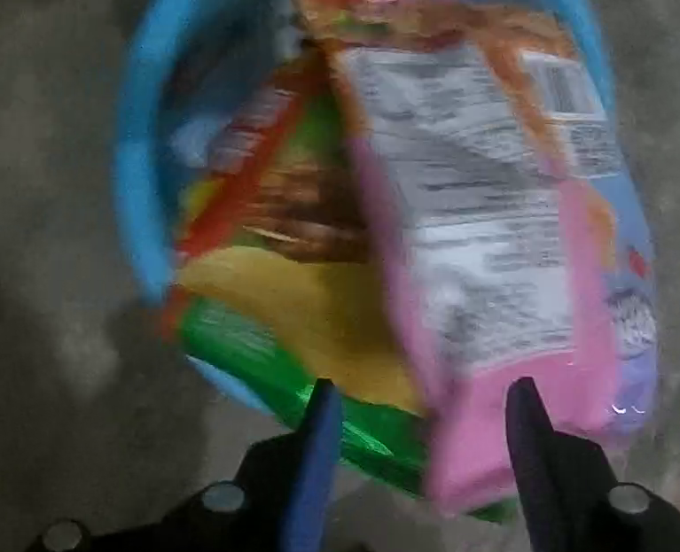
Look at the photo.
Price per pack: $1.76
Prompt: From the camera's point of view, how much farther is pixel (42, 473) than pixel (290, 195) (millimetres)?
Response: 208 millimeters.

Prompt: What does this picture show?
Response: A gripper is held over a round blue container filled with colorful snack-style packages on a grey floor.

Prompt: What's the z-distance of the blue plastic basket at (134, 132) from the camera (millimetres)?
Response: 161 millimeters.

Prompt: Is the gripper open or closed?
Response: The gripper is open.

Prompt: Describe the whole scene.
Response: A blue container sits on a grey floor, holding several shiny packages, including a pink one with a printed white panel and a green and yellow one. Two dark gripper fingers reach in from the bottom edge. The picture is somewhat blurry and dimly lit.

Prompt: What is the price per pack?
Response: The price is $1.76 per pack.

